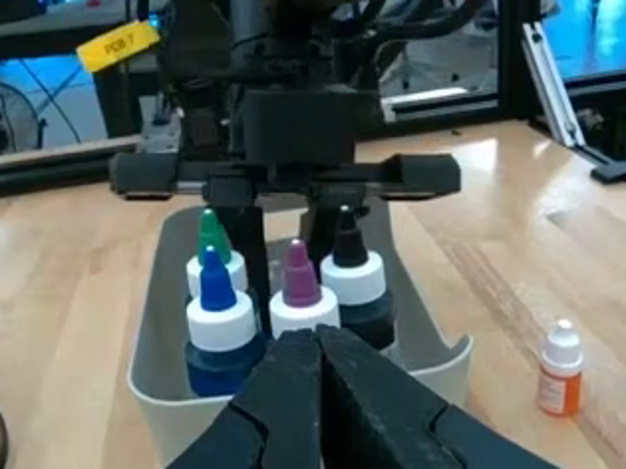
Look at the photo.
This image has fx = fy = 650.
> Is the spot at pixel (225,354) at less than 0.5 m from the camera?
yes
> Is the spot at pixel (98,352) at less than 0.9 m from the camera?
yes
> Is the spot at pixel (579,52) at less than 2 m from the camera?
no
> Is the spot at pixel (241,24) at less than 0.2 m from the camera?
no
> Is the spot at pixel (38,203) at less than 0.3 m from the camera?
no
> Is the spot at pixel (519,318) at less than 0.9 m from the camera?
yes
